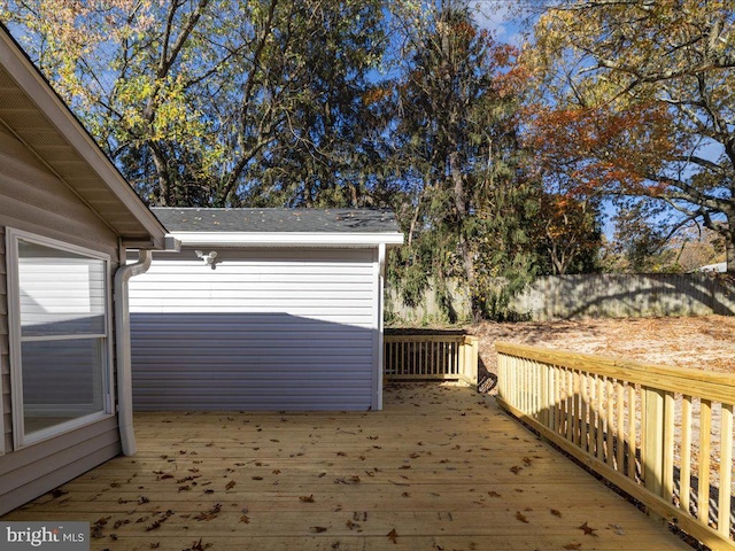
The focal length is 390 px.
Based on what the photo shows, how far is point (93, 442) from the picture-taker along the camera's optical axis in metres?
3.33

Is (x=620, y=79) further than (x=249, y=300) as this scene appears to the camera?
Yes

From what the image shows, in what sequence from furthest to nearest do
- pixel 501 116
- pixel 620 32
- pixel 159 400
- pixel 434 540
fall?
pixel 501 116
pixel 620 32
pixel 159 400
pixel 434 540

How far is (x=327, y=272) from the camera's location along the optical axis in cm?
528

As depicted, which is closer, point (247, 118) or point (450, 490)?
point (450, 490)

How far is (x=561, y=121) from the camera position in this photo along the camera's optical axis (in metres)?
11.2

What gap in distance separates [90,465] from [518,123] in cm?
1245

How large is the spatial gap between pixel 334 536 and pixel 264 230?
12.0 ft

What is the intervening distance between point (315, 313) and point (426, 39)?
10404mm

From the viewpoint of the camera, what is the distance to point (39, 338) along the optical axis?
2893 mm

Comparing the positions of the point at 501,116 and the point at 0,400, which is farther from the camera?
the point at 501,116

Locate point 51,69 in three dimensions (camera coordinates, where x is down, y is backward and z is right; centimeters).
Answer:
(-484, -922, -743)

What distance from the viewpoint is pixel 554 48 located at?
9.03 m

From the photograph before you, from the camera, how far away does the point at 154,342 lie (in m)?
5.23

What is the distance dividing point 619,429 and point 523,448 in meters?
1.28

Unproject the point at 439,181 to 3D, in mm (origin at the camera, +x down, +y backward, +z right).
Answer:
(-2901, -12172, 2224)

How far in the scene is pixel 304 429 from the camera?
14.5 ft

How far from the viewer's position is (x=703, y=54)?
793 centimetres

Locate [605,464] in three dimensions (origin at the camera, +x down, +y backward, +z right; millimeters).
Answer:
(1403, -2916, 1769)

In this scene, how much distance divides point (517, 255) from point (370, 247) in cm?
710

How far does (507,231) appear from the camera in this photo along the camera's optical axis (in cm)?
1112

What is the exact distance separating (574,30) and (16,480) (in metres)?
10.9

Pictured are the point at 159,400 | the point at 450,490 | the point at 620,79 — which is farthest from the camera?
the point at 620,79
